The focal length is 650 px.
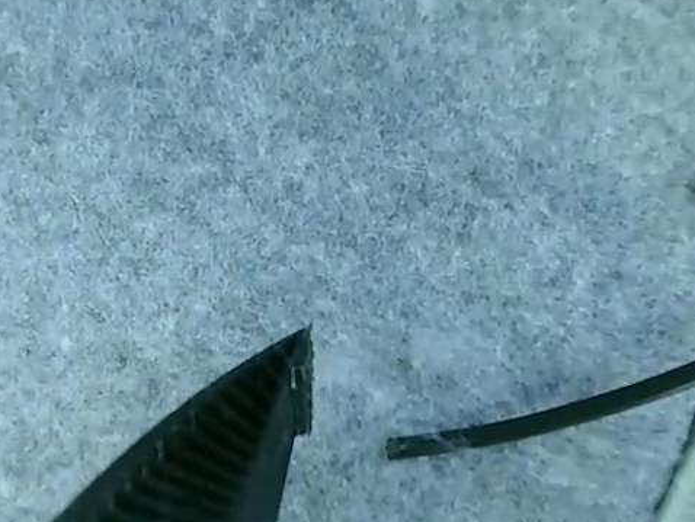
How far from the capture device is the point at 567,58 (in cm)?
13.7

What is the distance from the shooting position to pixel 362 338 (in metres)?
0.151

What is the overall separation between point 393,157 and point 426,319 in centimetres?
3.7

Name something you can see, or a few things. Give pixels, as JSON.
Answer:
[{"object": "black cable", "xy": [576, 415]}]

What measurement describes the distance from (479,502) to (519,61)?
3.79 inches

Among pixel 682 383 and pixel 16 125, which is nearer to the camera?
pixel 682 383

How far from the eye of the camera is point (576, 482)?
143 mm

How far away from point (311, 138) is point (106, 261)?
0.202 feet

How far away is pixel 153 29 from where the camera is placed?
6.21 inches

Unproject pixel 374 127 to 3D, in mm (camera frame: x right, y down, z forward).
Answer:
(6, -30, 147)

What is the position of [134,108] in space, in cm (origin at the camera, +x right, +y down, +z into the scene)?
(-5.2, -3.7, 16.1)

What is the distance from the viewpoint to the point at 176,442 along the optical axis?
97 millimetres

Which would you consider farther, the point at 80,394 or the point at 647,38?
the point at 80,394

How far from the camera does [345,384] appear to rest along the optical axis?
0.153m

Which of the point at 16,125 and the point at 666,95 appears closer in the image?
the point at 666,95

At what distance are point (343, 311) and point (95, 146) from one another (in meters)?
0.075

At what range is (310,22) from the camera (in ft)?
0.489

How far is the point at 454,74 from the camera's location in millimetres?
142
